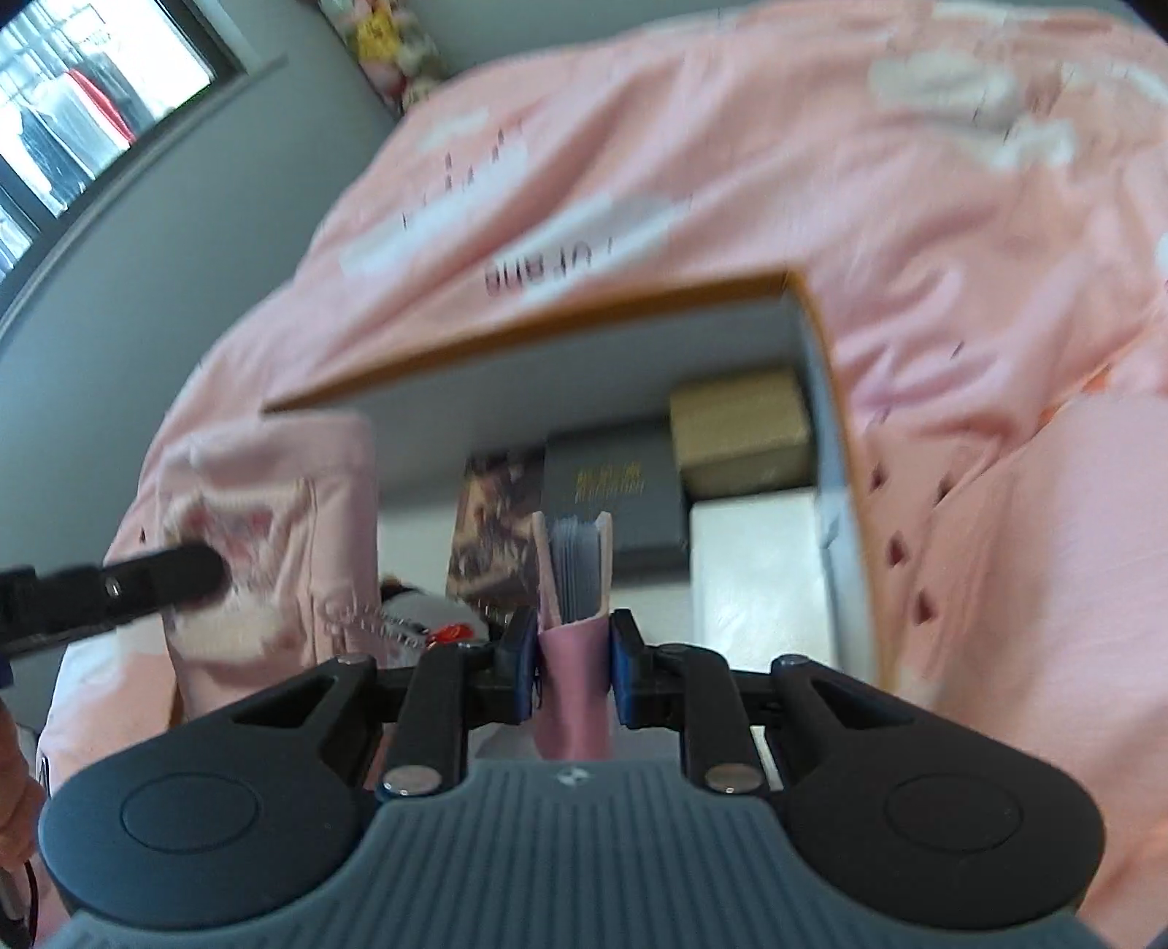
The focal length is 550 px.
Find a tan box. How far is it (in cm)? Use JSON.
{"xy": [739, 430], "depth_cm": 22.7}
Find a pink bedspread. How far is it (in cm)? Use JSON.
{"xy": [958, 172], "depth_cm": 24.7}
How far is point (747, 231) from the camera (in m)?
0.298
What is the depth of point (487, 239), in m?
0.395
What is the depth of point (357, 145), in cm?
154.4
